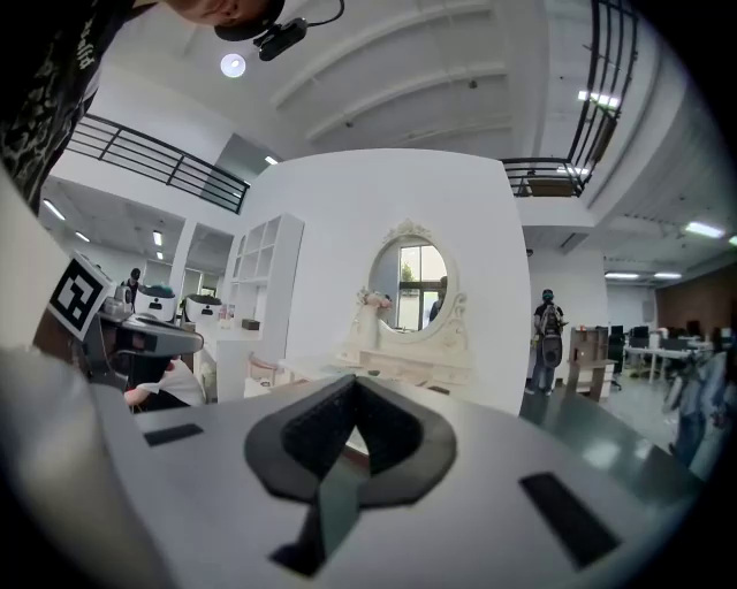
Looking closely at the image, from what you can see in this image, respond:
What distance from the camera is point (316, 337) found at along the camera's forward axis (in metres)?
1.27

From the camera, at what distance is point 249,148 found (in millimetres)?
2997

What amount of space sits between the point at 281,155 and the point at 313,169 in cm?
275.6

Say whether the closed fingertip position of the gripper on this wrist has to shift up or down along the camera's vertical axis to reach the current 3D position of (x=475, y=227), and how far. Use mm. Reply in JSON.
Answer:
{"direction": "up", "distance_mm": 418}

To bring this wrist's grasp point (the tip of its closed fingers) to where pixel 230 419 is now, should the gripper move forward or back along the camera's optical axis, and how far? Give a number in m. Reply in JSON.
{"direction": "back", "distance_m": 0.054}

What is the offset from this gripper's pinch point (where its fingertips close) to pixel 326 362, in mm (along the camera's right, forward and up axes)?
(-165, 760, -306)

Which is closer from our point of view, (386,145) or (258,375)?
(258,375)

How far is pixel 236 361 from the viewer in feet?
3.51

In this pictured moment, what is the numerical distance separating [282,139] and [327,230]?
4.07m

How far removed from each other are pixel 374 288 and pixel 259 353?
1039 mm

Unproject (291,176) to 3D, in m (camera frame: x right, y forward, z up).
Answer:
(-0.909, 1.996, 1.594)

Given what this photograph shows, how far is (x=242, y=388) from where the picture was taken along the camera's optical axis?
1.08 meters

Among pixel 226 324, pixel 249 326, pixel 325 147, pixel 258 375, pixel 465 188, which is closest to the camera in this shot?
pixel 465 188

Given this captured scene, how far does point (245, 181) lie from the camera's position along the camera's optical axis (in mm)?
3014

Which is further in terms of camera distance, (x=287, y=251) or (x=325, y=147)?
(x=325, y=147)

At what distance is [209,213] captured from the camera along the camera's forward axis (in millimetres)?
2326

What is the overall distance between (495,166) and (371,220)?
0.90 metres

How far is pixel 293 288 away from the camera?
4.992 feet

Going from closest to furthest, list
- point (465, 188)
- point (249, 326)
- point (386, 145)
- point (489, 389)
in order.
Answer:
point (489, 389), point (465, 188), point (249, 326), point (386, 145)

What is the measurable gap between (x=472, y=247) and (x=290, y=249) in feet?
4.61

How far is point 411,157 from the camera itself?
108.5 centimetres

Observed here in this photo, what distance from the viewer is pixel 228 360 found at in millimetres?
1019

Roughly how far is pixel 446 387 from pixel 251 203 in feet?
12.20

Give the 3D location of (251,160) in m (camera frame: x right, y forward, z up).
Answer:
(-2.580, 3.148, 3.220)

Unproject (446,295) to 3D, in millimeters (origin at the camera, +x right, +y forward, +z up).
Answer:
(439, 824, -3)

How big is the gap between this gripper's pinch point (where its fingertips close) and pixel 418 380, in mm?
715

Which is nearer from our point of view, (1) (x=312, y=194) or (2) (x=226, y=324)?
(2) (x=226, y=324)
